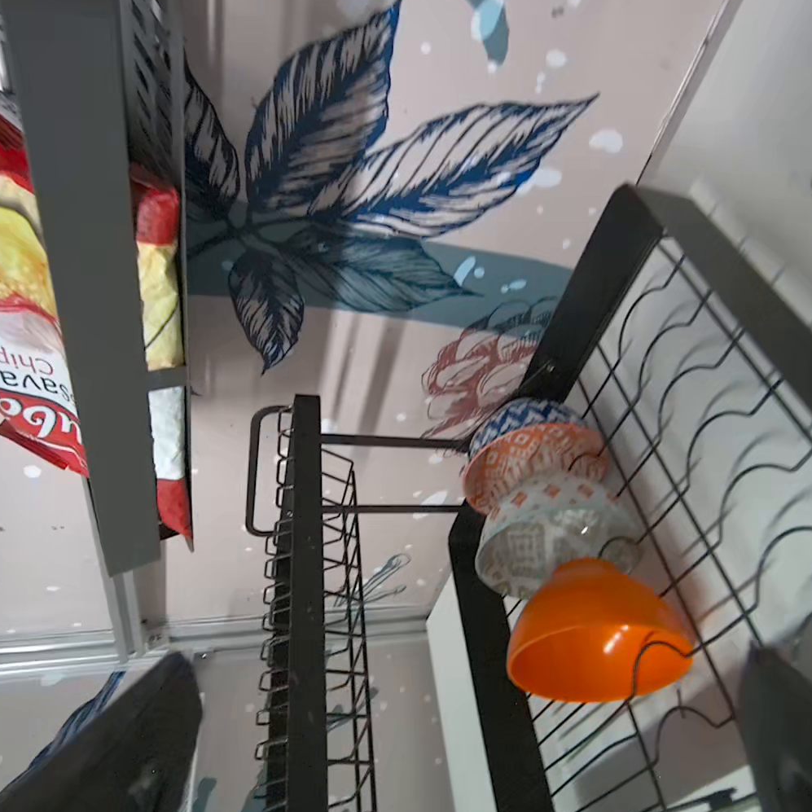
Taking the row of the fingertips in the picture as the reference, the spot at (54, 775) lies below it.
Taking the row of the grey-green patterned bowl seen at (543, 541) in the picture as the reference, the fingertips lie below it.
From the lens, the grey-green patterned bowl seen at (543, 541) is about 40.3cm away.
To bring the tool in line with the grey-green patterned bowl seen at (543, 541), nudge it right.
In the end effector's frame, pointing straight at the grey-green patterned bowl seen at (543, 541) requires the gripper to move down.
